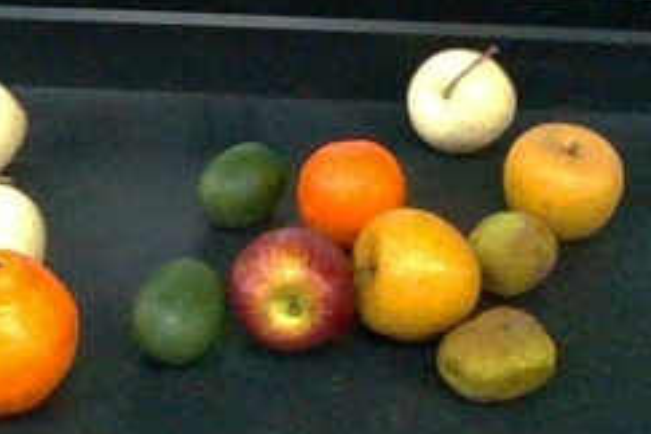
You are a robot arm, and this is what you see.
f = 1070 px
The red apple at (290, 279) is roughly 8.1 cm across.
